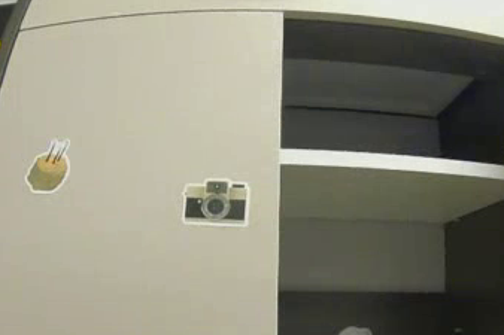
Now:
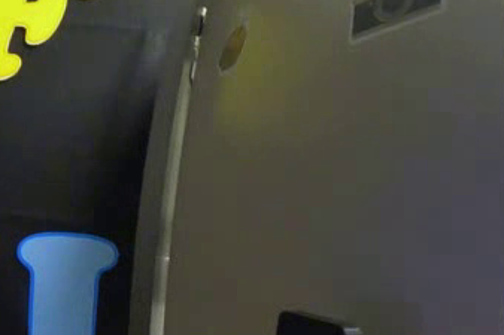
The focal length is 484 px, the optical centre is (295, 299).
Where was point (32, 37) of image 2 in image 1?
out of view
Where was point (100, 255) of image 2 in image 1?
hidden
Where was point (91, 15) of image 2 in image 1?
hidden
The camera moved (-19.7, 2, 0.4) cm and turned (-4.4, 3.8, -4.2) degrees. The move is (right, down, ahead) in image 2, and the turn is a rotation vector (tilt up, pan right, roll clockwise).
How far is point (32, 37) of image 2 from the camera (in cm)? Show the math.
Match in image 1: out of view, so can't triangulate
Depth ≈ 59.2 cm
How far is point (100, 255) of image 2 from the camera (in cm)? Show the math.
Match in image 1: hidden, so can't triangulate
Depth ≈ 68.0 cm
